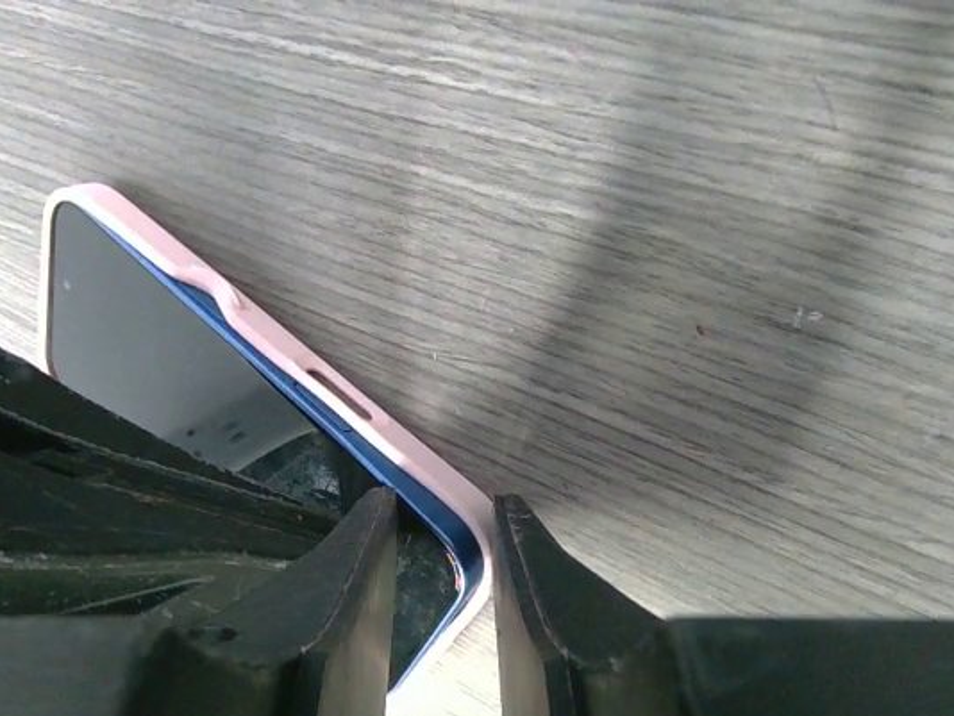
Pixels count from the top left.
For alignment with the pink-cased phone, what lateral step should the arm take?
Best guess: 3.5 inches left.
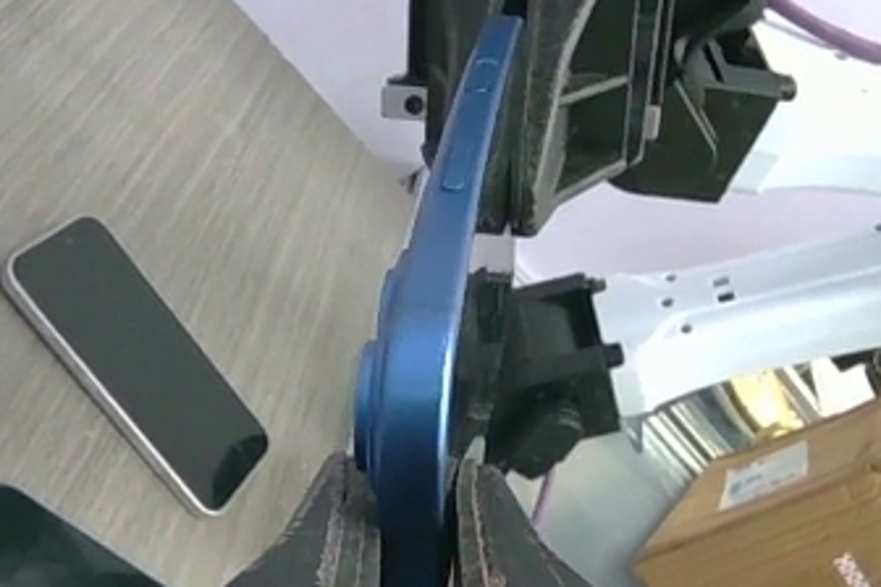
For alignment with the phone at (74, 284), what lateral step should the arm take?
Best guess: 6.2 inches left.
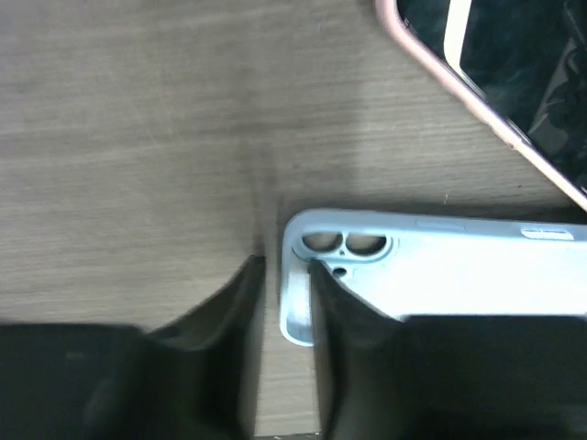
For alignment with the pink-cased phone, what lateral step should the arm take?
Best guess: 1.1 inches right.
